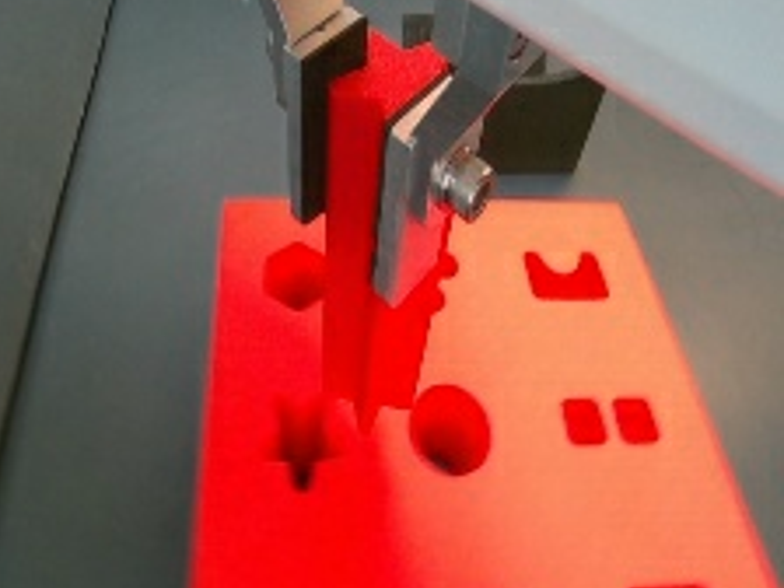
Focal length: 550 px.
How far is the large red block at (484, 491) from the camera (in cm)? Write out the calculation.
Actual size ≈ 23.0 cm
Opposite edges: (201, 491), (736, 491)
Size in the image = 736 − 201 = 535 px
Depth = focal length × actual size ÷ size in the image = 550 × 23.0 ÷ 535 = 23.6 cm
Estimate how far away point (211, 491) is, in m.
0.227
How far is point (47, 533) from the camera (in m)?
0.267
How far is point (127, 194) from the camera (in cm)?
37.9
